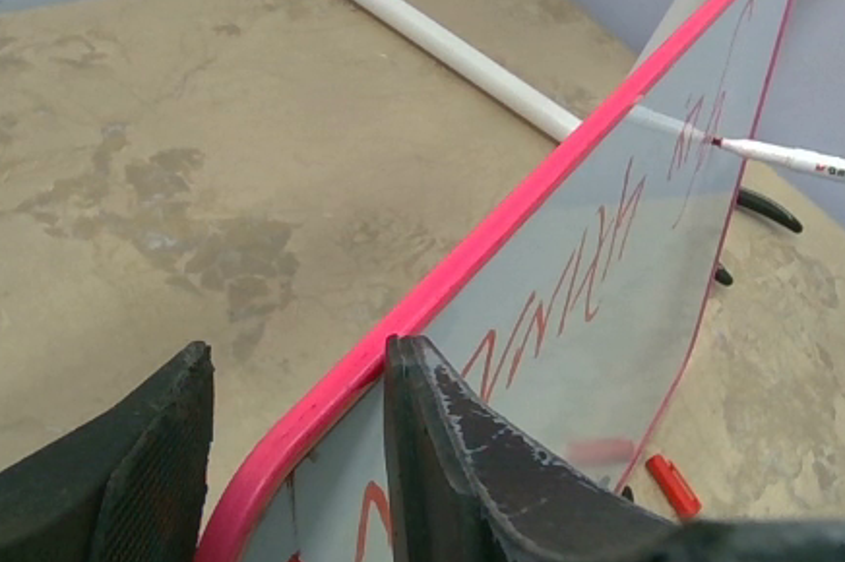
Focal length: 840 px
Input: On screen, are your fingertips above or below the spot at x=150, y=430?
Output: above
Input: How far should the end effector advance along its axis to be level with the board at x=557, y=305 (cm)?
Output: around 5.8 centimetres
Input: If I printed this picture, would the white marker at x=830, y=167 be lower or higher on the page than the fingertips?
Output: higher
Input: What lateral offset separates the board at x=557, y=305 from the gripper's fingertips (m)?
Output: right by 0.065 metres
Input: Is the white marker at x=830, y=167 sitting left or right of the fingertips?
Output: right
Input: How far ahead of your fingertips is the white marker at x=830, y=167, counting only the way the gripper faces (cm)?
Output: around 16.4 centimetres
